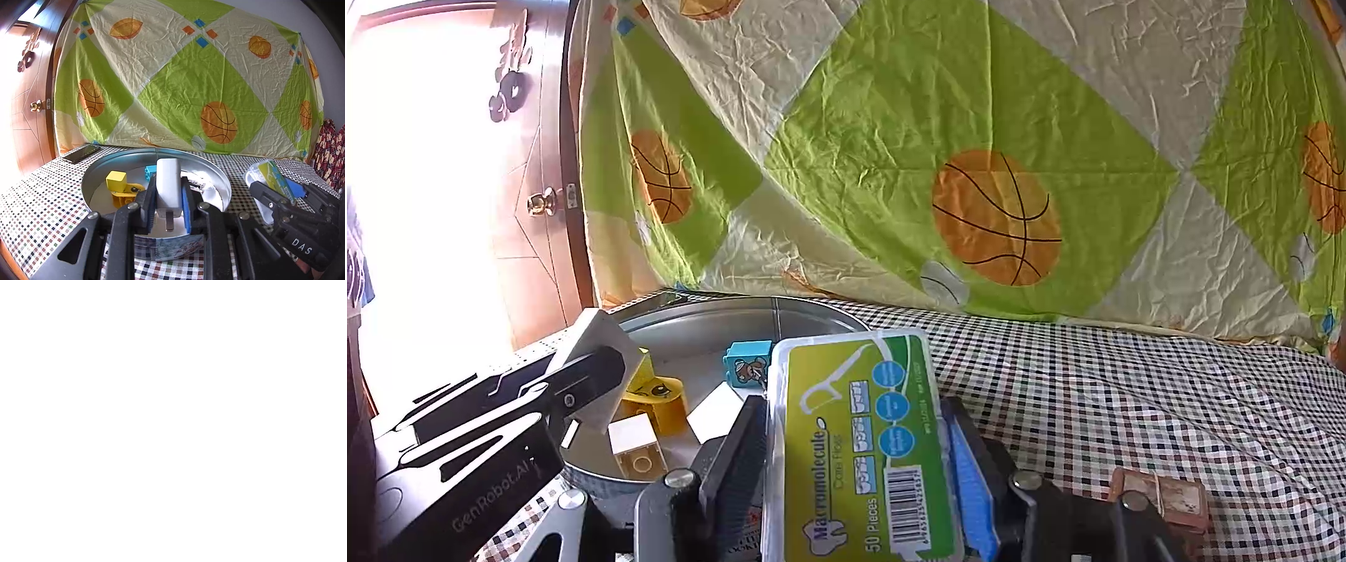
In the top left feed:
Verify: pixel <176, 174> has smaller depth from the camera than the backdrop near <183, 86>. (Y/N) Y
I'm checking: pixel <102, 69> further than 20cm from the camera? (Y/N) Y
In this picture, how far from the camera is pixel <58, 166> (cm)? 30.5
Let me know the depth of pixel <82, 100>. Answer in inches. 17.2
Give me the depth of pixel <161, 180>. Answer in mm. 105
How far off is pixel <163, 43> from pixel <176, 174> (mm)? 474
